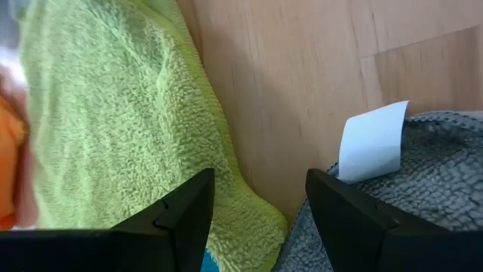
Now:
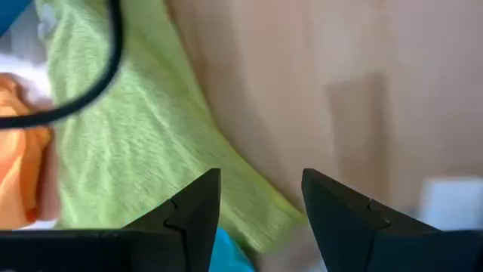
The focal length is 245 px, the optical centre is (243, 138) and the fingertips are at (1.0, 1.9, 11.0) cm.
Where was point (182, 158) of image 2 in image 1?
[171, 151]
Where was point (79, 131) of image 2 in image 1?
[55, 123]
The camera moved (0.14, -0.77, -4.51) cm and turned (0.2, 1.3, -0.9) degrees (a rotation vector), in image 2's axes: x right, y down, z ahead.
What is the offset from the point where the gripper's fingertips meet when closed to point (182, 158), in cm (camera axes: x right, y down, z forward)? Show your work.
Same point in image 1: (171, 151)
Lens distortion: small
Corrected for the turn = (171, 151) rotated by (-0.2, -1.3, 0.9) degrees = (165, 151)
Disparity in x = 165 - 182 = -17 px
Pixels from centre = 165 - 243 = -78 px
Depth = (focal length * move right - pixels from centre * move ahead) / disparity = (245 * 0.14 - (-78) * (-4.51)) / (-17) = (34.3 - 351.78) / (-17) = -317.48 / (-17) = 18.7 cm
Right of the camera = (x - centre x) * depth / focal length = (182 - 243) * 18.7 / 245 = -4.7 cm
Down from the camera = (y - centre y) * depth / focal length = (158 - 138) * 18.7 / 245 = 1.5 cm
Offset = (right, down, depth) - fingertips = (-4.7, 1.5, 18.7) - (1.0, 1.9, 11.0) = (-5.7, -0.4, 7.7) cm
Is that point where the fingertips would close? no
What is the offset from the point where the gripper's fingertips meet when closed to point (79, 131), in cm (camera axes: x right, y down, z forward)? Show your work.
Same point in image 1: (55, 123)
Lens distortion: small
Corrected for the turn = (55, 123) rotated by (-0.2, -1.3, 0.9) degrees = (46, 121)
Disparity in x = 46 - 79 = -33 px
Pixels from centre = 46 - 243 = -197 px
Depth = (focal length * move right - pixels from centre * move ahead) / disparity = (245 * 0.14 - (-197) * (-4.51)) / (-33) = (34.3 - 888.47) / (-33) = -854.17 / (-33) = 25.9 cm
Right of the camera ~ -17.5 cm
Down from the camera ~ -0.7 cm
Offset = (right, down, depth) - fingertips = (-17.5, -0.7, 25.9) - (1.0, 1.9, 11.0) = (-18.5, -2.6, 14.9) cm
Is that point where the fingertips would close? no
